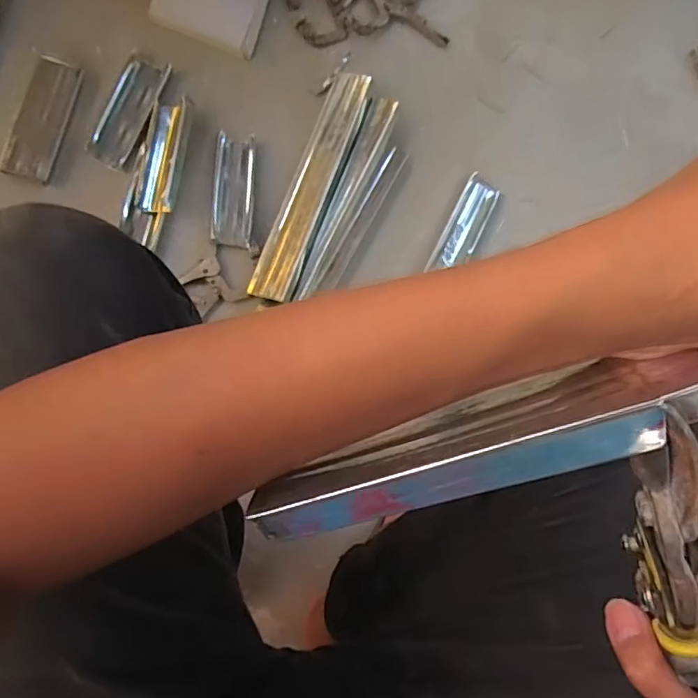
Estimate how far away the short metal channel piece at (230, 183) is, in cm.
66.4
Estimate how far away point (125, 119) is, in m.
0.639
